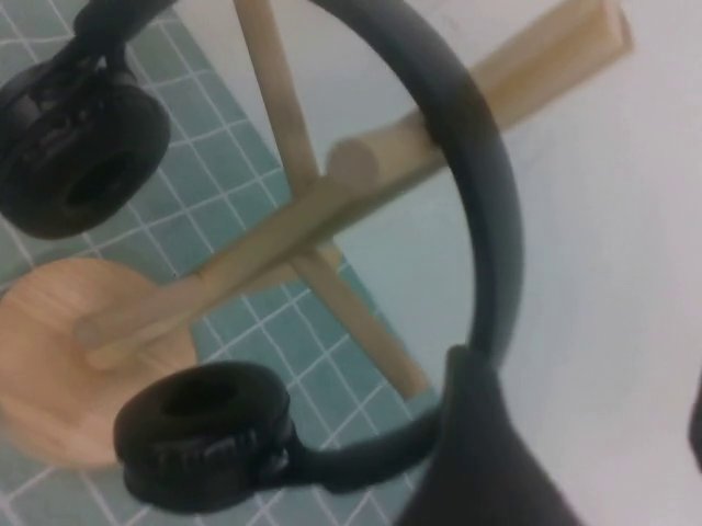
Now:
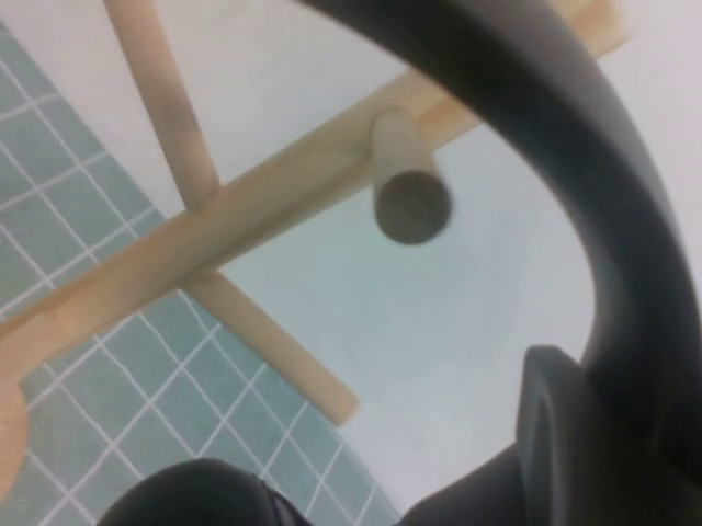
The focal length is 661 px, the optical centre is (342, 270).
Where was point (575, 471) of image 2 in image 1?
on the gripper
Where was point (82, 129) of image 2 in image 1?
[260, 148]
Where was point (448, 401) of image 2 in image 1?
[584, 415]
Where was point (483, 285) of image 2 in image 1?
[620, 296]
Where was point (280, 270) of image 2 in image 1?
[421, 274]
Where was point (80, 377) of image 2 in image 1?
[242, 350]
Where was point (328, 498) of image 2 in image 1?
hidden
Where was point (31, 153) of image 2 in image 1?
[218, 166]
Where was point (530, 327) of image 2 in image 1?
[671, 342]
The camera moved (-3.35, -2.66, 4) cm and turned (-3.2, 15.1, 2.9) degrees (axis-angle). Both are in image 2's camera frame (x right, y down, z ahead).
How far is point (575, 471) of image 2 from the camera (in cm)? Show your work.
Match in image 1: it moves with the camera, so can't triangulate
Depth by eye: about 7.5 cm
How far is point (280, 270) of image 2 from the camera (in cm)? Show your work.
Match in image 1: (421, 274)
Lens distortion: small
Corrected for the turn = (421, 274) rotated by (3.2, -15.1, -2.9) degrees = (245, 237)
Parallax in x = 245 - 280 = -35 px
Pixels from centre = 245 - 342 = -97 px
Depth = (focal length * move right - pixels from centre * move ahead) / parallax = (661 * (-3.35) - (-97) * 4) / (-35) = (-2214.35 - (-388)) / (-35) = -1826.35 / (-35) = 52.2 cm
